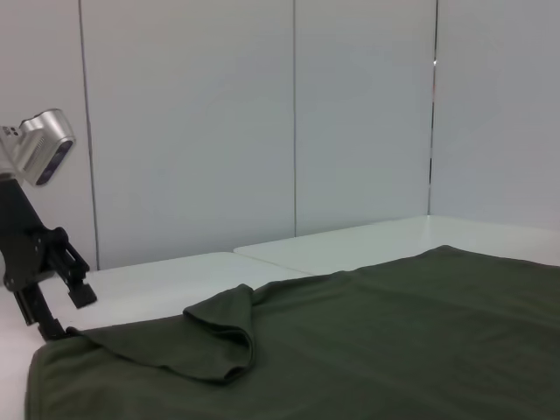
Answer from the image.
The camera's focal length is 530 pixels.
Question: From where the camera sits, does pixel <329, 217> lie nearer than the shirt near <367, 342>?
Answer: No.

